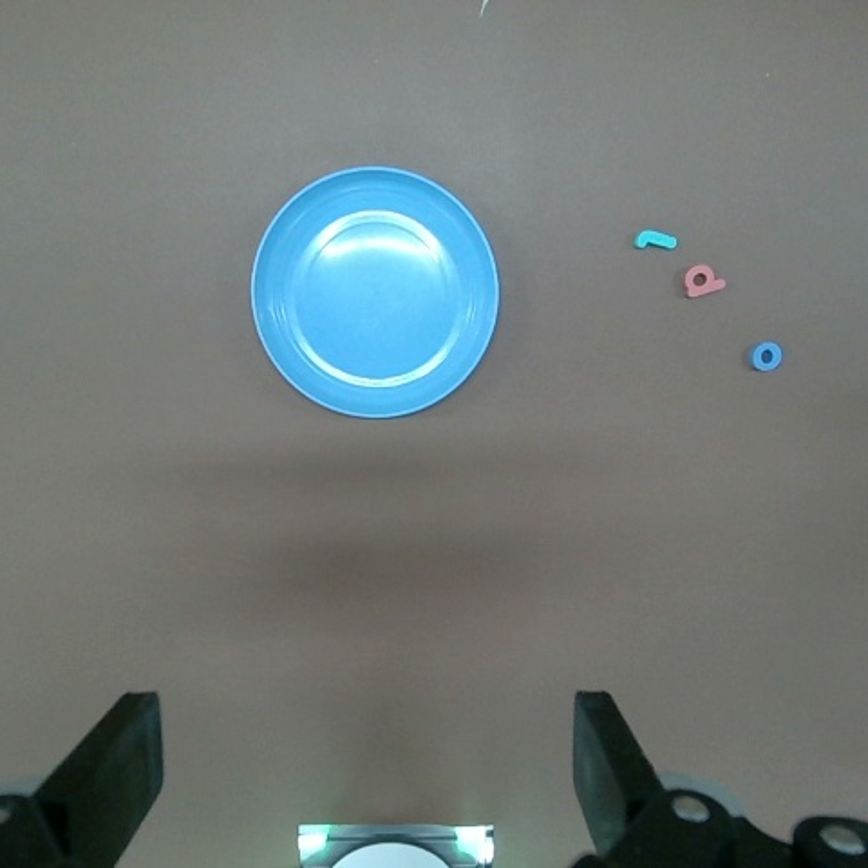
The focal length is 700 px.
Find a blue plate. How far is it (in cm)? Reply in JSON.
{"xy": [375, 275], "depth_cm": 57.6}
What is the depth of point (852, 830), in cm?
9.5
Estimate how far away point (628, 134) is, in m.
0.562
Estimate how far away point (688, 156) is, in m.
0.567
